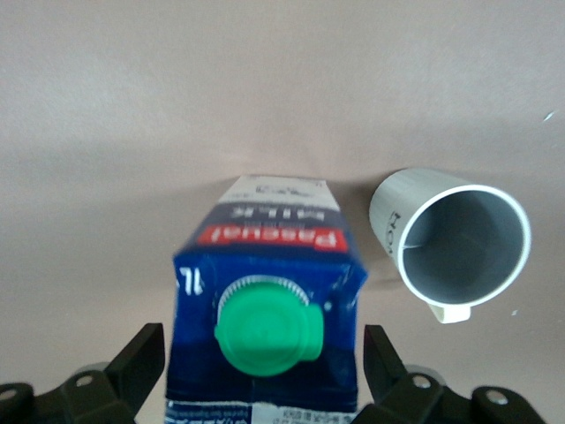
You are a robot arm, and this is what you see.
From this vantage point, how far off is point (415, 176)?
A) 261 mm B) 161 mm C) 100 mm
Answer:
A)
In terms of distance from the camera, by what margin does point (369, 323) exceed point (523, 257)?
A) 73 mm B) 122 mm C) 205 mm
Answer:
B)
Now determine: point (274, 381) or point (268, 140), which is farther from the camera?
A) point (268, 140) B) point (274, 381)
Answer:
A)
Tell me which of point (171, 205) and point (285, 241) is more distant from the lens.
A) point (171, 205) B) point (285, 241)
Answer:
A)
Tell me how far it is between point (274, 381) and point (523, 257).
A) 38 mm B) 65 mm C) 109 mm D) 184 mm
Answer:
D)
